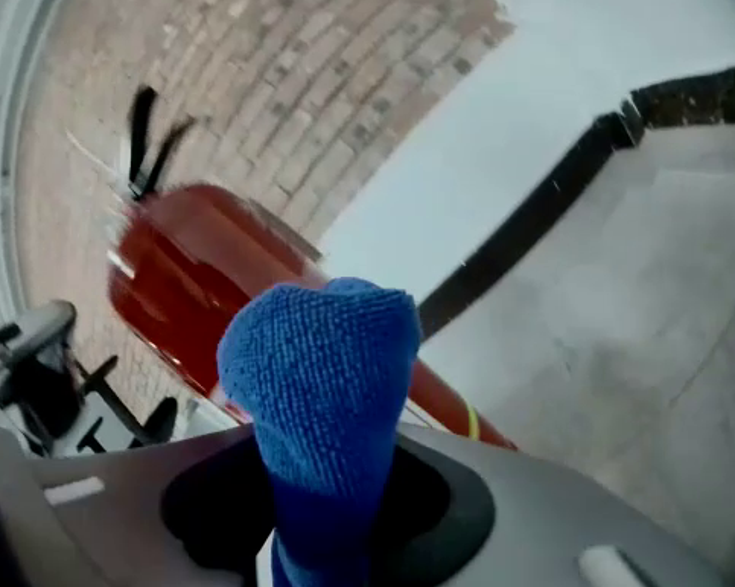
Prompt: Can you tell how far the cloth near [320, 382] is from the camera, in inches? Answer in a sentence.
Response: The depth is 2 inches.

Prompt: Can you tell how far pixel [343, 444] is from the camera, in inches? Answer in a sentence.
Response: The depth is 2 inches.

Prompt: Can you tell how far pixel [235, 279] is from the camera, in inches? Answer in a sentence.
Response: The depth is 4 inches.

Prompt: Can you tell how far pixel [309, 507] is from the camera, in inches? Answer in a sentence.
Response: The depth is 2 inches.

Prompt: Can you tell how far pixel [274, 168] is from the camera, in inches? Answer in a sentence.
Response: The depth is 18 inches.

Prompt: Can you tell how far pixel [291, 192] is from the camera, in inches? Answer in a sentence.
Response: The depth is 18 inches.

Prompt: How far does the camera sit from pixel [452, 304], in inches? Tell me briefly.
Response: About 19 inches.

